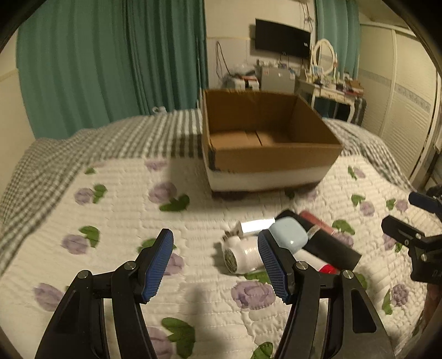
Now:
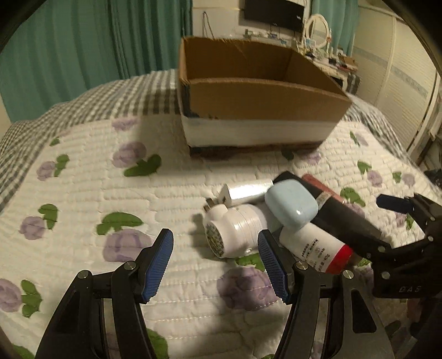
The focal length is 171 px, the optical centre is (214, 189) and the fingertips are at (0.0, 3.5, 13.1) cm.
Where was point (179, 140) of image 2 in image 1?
[203, 183]
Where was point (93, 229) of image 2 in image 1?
[134, 250]
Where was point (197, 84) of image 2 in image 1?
[221, 150]
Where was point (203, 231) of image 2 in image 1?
[222, 255]
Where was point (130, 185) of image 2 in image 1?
[165, 218]
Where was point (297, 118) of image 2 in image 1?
[295, 168]
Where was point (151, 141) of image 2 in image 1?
[180, 182]
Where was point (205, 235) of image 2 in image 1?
[224, 258]
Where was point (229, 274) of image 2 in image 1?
[240, 284]
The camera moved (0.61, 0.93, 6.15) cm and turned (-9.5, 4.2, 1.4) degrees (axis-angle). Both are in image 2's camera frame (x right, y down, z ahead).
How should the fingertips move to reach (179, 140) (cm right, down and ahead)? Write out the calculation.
In image 1: (203, 183)
Lens distortion: too large to triangulate
Estimated depth ~ 22.1 cm
Right of the camera ~ -4.7 cm
Down from the camera ~ -6.6 cm
From the fingertips = (right, down, depth) - fingertips = (-4.7, -6.6, 22.1) - (0.0, 3.5, 13.1) = (-4.7, -10.1, 9.0) cm
Between the fingers? no
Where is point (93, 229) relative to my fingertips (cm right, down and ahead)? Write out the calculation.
In image 1: (134, 250)
Lens distortion: too large to triangulate
Estimated depth ~ 14.1 cm
Right of the camera ~ -12.6 cm
Down from the camera ~ 4.2 cm
From the fingertips = (right, down, depth) - fingertips = (-12.6, 4.2, 14.1) - (0.0, 3.5, 13.1) = (-12.6, 0.7, 1.0) cm
Between the fingers? no
